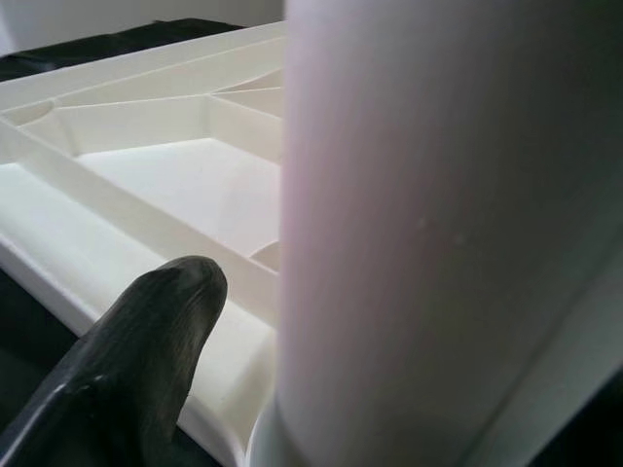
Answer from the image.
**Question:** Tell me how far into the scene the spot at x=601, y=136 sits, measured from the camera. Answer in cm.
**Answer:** 7.6

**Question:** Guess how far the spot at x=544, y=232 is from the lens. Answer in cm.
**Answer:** 8.7

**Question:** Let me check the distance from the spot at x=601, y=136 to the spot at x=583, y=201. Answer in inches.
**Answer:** 0.5

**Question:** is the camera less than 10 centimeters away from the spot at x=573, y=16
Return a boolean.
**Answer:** True

